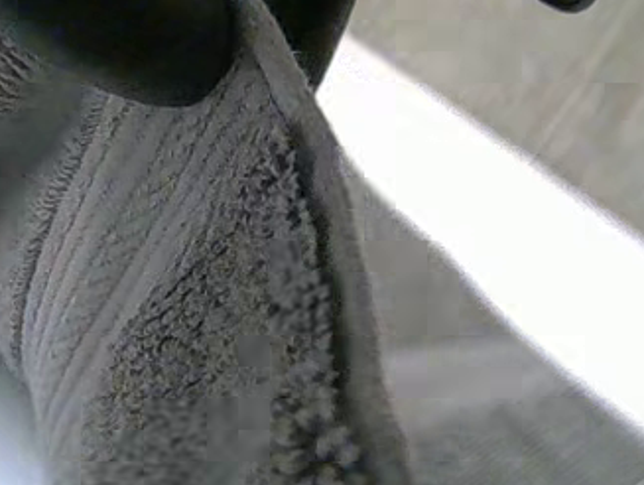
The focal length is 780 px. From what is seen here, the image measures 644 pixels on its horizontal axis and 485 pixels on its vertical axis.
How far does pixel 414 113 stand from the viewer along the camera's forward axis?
2.390 feet

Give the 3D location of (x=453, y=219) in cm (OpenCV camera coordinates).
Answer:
(9.7, -1.8, 58.9)

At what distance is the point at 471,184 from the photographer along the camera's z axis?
25.27 inches

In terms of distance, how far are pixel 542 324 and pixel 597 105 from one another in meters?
0.263

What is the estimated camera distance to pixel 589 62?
703 mm

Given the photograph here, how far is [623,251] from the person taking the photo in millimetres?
647

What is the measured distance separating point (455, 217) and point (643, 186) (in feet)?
0.664

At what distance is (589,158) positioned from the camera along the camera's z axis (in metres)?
0.712

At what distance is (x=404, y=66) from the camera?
816mm

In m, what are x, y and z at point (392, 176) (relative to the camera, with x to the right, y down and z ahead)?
(0.054, -0.052, 0.609)

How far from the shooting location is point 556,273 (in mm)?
586

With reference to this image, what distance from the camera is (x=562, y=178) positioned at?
2.381 feet

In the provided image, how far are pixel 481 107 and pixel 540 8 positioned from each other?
107 millimetres

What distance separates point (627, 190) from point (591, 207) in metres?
0.034

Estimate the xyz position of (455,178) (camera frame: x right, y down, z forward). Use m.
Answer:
(0.108, -0.053, 0.638)

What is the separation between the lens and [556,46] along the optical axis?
71.8 centimetres
